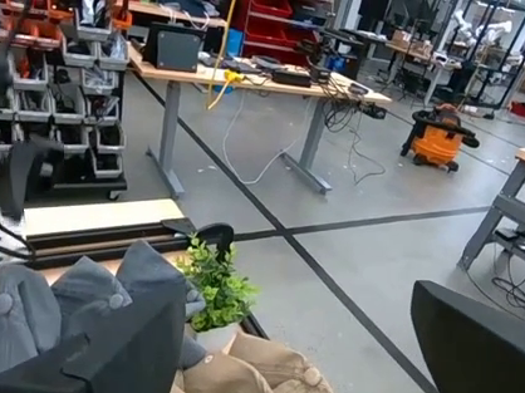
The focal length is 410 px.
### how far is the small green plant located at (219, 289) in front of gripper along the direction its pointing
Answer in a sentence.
For the fingertips to be even with the small green plant located at (219, 289), the arm must advance 360 mm.

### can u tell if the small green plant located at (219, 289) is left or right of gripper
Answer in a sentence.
The lateral correction needed for the small green plant located at (219, 289) is to the left.

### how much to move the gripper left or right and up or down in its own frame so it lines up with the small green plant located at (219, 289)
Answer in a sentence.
The in-plane displacement from the gripper axis to the small green plant located at (219, 289) amounts to 59 mm to the left and 196 mm down.

